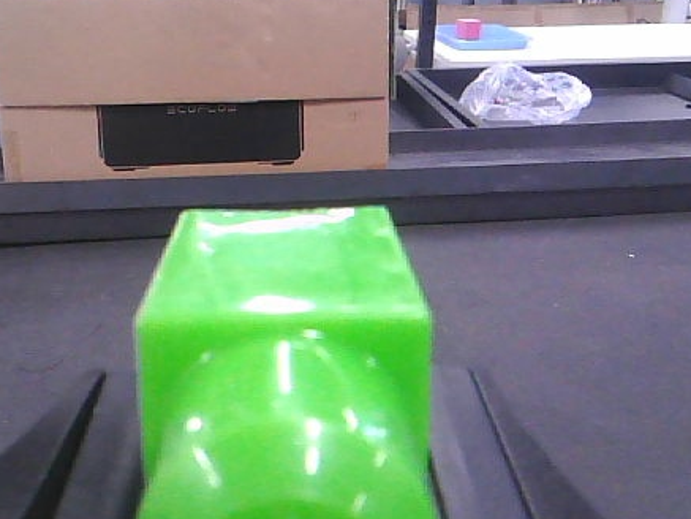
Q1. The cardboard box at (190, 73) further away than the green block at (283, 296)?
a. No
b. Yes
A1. b

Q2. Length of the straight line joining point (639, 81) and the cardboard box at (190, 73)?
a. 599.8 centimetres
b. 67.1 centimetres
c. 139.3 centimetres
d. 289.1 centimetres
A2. c

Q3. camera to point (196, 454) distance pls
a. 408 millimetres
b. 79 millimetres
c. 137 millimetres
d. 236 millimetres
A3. b

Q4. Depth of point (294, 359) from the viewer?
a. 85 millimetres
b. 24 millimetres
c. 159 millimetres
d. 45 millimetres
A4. a

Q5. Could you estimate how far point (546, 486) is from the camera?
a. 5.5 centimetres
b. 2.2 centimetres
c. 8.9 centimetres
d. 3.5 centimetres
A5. c

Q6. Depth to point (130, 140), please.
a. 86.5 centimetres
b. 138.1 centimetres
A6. a

